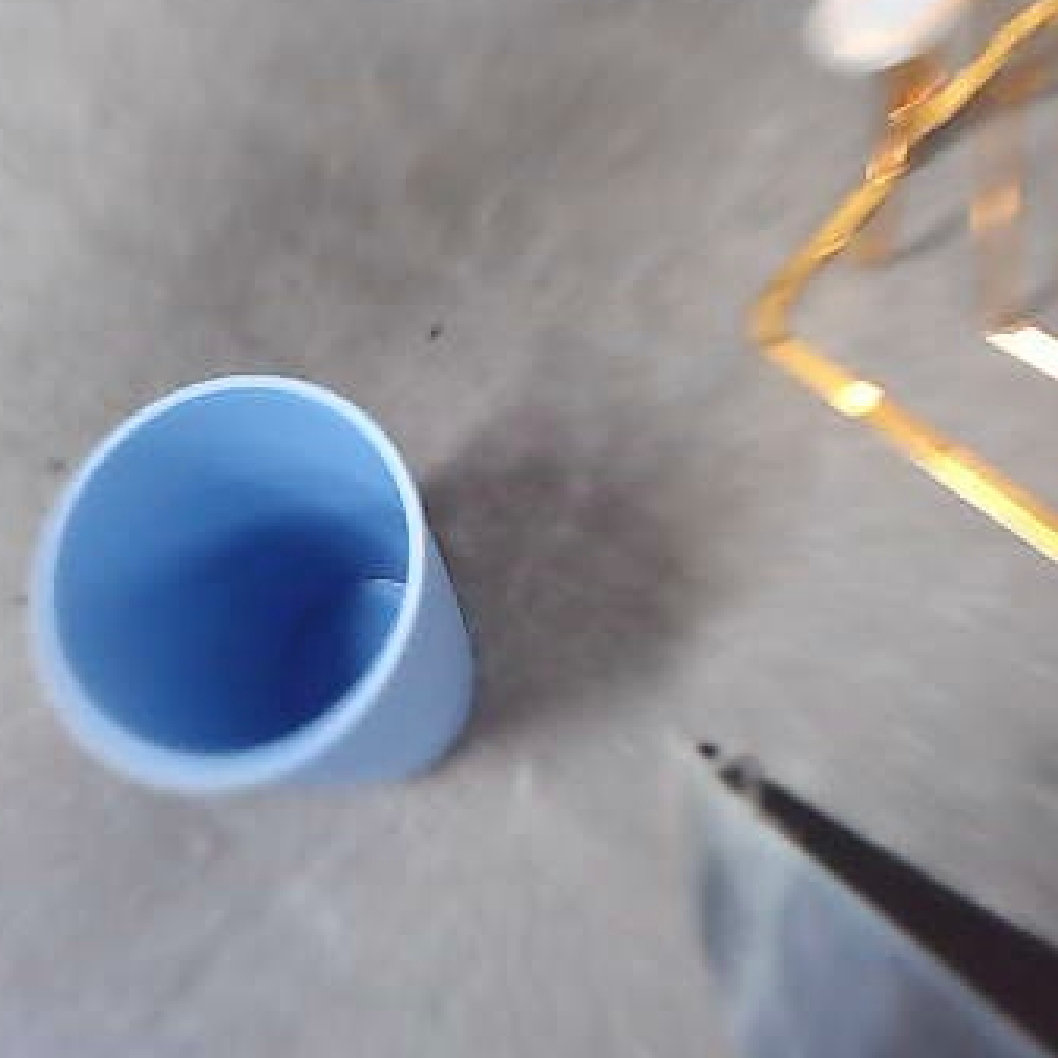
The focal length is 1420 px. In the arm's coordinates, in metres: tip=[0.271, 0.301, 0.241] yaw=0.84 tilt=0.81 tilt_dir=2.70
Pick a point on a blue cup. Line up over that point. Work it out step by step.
Blue cup: at (247, 609)
Where the gripper would land: (589, 969)
Gap right in the picture ≈ -0.080 m
Gap up in the picture ≈ 0.087 m
Picture right, in the arm's axes = (cos(yaw), sin(yaw)) = (cos(0.84), sin(0.84)) = (0.667, 0.745)
Picture up, in the arm's axes = (-sin(yaw), cos(yaw)) = (-0.745, 0.667)
Move = gap right * picture right + gap up * picture up = -0.080 * (0.667, 0.745) + 0.087 * (-0.745, 0.667) = (-0.118, -0.002) m
Goal = tip + move = (0.271, 0.301) + (-0.118, -0.002) = (0.153, 0.299) m
Length of the move = sqrt((-0.118)^2 + (-0.002)^2) = 0.118 m
Already lined up (within 0.02 m)? 0.118 >= 0.02, so no
